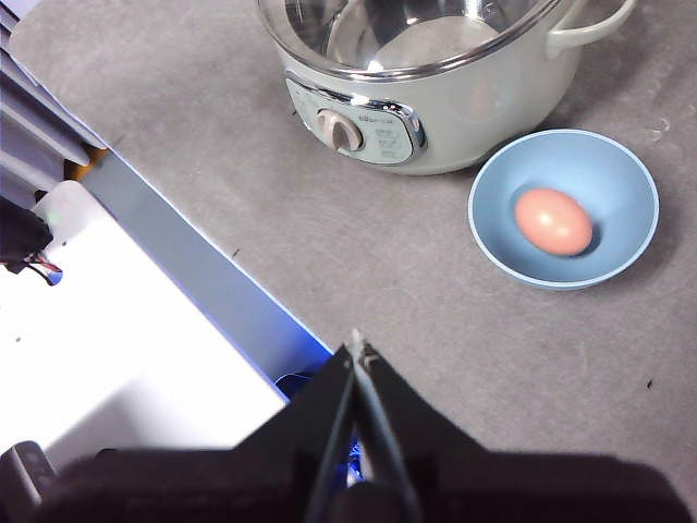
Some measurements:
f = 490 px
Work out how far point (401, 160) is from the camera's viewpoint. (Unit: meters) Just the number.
0.377

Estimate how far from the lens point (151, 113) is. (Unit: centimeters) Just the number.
55.8

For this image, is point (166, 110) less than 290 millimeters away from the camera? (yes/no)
No.

